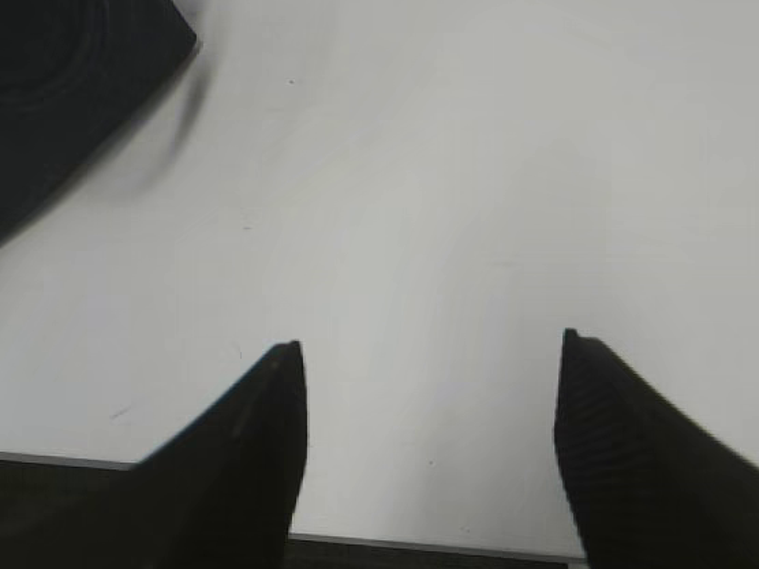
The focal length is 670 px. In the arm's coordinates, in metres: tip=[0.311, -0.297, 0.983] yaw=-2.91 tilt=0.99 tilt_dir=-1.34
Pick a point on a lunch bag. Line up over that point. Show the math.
Lunch bag: pixel (70, 67)
Going straight down, the gripper lands at: (426, 556)
Gap right in the image ≈ -0.194 m
Gap up in the image ≈ 0.243 m
Image right, in the arm's axes = (cos(yaw), sin(yaw)) = (cos(-2.91), sin(-2.91)) = (-0.973, -0.230)
Image up, in the arm's axes = (-sin(yaw), cos(yaw)) = (0.230, -0.973)
Move = gap right × image right + gap up × image up = -0.194 × (-0.973, -0.230) + 0.243 × (0.230, -0.973) = (0.245, -0.192) m
New position = tip + move = (0.311, -0.297) + (0.245, -0.192) = (0.556, -0.489) m
Length of the move = √(0.245² + (-0.192)²) = 0.311 m
Lined up to begin with (within 0.02 m)? 0.311 ≥ 0.02, so no
